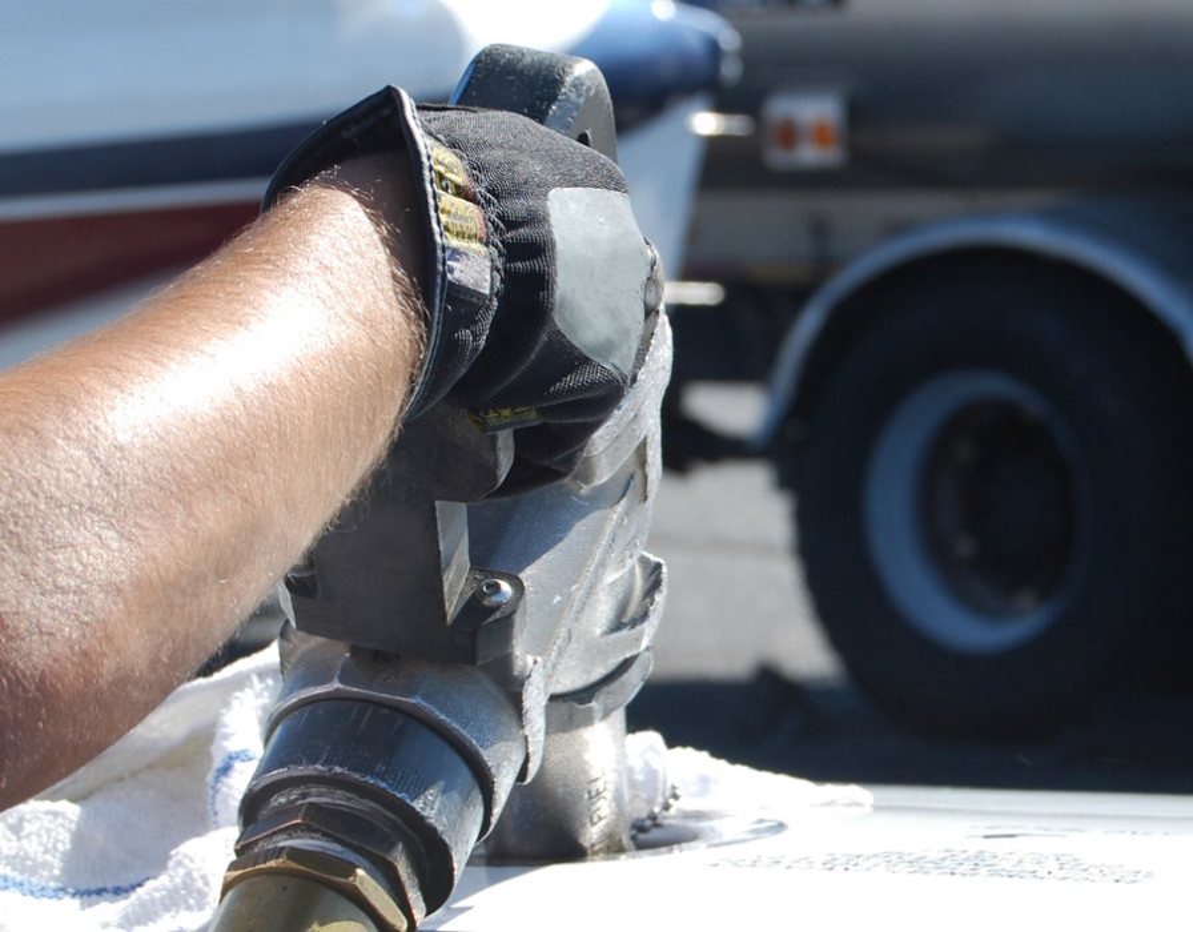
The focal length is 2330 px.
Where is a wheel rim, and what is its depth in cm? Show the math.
Pixel: (976, 511)
Edges: (968, 370), (984, 653)
Size in the image = √((984 − 968)² + (653 − 370)²) = 283 px
True size ≈ 56.0 cm
Depth = focal length × true size / size in the image = 2330 × 56.0 / 283 = 461.1 cm
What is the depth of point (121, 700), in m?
1.240
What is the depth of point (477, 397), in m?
1.480
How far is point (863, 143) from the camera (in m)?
4.979
